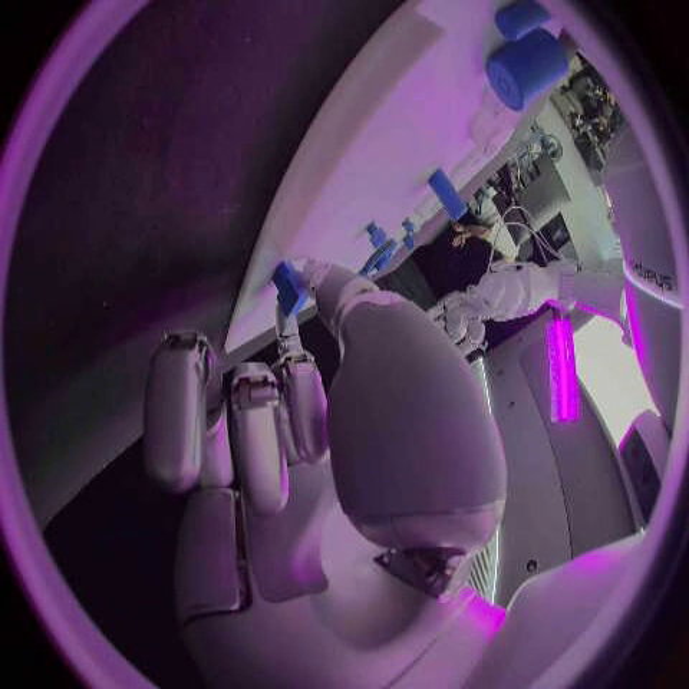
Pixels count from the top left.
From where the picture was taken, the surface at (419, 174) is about 4.5 in away.
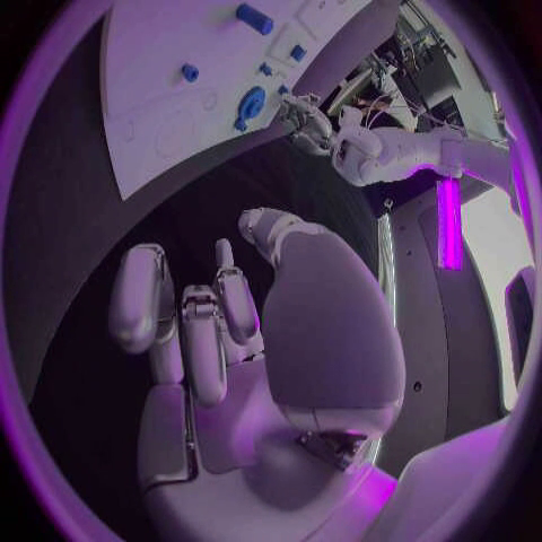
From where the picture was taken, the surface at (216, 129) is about 8.5 in away.
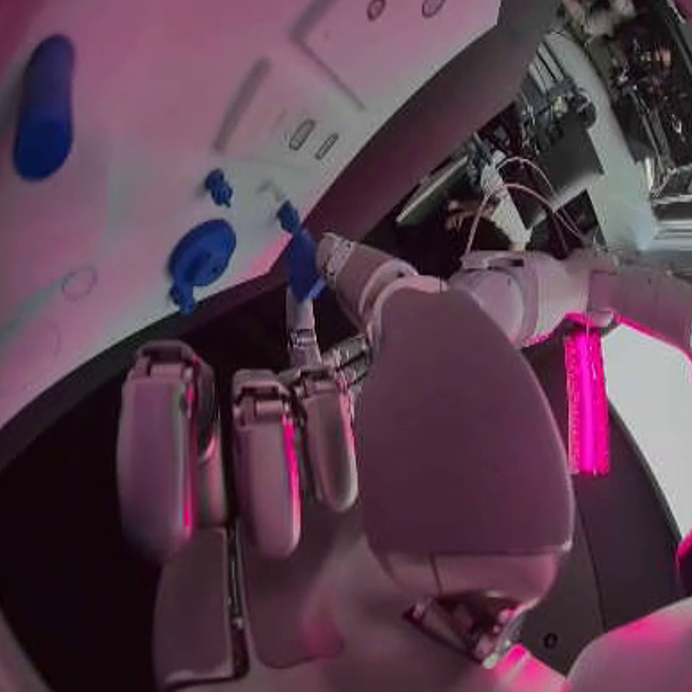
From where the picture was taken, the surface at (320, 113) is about 5.5 in away.
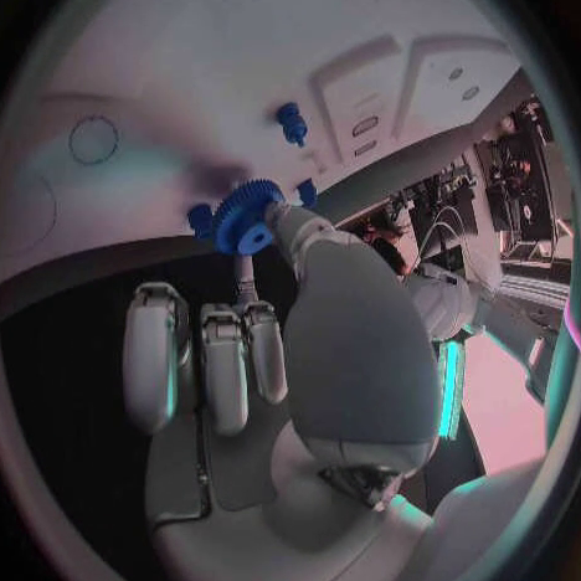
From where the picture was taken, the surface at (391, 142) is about 5.5 in away.
